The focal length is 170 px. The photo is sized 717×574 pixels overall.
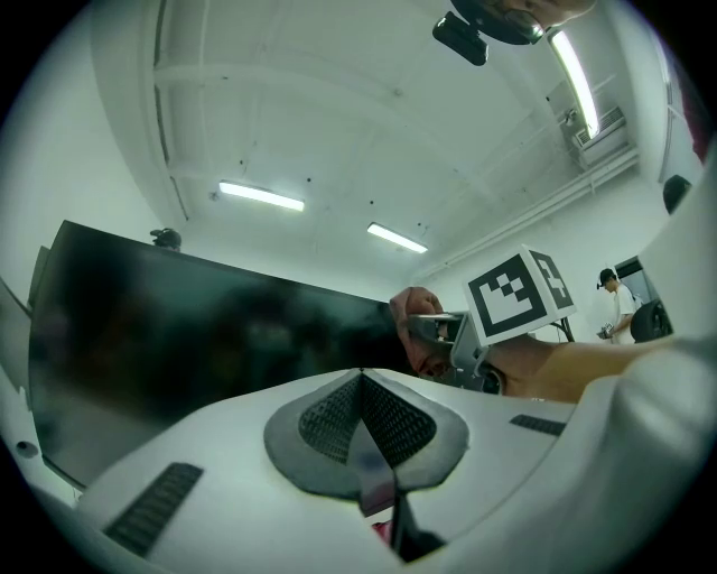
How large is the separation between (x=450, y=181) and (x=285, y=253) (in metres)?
3.167

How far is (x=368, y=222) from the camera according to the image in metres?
3.065

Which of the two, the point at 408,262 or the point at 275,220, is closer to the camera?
the point at 275,220

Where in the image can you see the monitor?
(202, 336)

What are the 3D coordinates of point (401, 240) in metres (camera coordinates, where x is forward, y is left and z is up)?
(2.663, -0.672, 0.732)

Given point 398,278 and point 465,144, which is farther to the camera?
point 398,278

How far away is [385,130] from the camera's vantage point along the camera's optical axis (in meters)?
1.633

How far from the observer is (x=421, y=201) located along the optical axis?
8.547 feet

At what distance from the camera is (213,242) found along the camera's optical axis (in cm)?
257.5

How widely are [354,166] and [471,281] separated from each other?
2.594 metres

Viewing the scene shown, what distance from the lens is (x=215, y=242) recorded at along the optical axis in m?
2.590

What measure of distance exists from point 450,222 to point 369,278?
2.039 m

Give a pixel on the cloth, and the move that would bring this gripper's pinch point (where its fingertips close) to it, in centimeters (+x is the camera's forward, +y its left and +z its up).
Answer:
[415,308], offset (13.6, -7.4, 1.8)

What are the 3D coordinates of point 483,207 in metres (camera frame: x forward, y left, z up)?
(2.498, -2.217, 1.397)

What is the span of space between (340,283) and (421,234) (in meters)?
1.965

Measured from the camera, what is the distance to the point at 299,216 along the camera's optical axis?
9.356 feet

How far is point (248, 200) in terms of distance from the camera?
2.415 m

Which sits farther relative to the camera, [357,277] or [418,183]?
[357,277]

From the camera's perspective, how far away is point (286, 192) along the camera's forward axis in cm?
240.9
